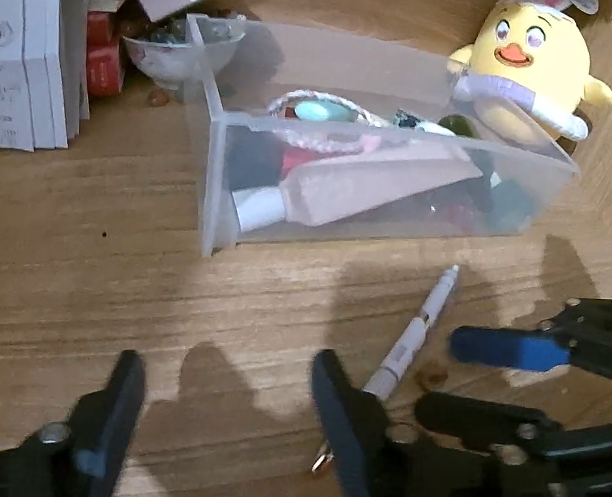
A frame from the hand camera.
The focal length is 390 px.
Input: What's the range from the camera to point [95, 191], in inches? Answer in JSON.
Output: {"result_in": 7.9}
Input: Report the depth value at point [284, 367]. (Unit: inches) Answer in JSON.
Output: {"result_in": 6.3}
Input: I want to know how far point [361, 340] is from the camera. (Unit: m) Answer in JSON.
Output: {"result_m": 0.178}
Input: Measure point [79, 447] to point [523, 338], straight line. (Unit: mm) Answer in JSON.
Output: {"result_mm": 171}
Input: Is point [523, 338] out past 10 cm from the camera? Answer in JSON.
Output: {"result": true}
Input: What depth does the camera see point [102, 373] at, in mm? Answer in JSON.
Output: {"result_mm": 134}
